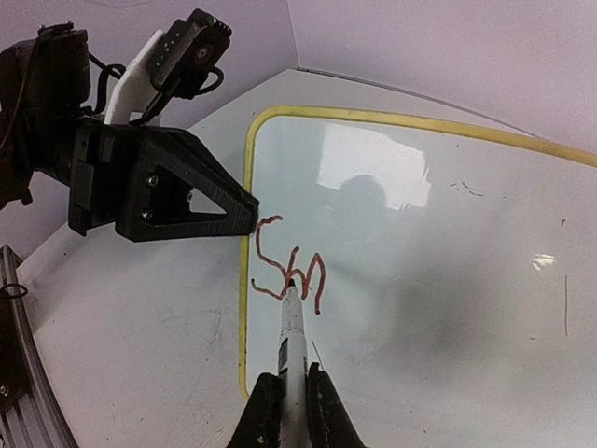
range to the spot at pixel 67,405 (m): 0.247
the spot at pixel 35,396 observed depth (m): 0.246
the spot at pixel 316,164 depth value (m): 0.156
